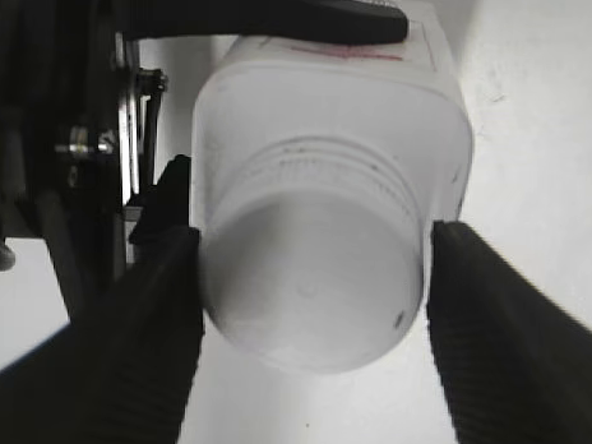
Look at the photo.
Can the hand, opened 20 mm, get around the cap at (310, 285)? No
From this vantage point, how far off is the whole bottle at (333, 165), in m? 0.11 m
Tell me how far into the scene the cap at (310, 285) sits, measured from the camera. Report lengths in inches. 4 in
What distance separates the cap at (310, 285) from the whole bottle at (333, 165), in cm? 2 cm
